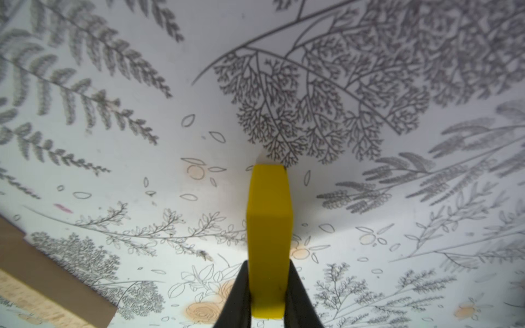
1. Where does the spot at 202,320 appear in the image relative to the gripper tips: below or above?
below
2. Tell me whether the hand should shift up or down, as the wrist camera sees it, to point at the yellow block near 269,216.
up
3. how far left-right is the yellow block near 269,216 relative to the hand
0.1cm to the right
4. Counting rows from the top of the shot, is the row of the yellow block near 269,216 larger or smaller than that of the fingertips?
smaller
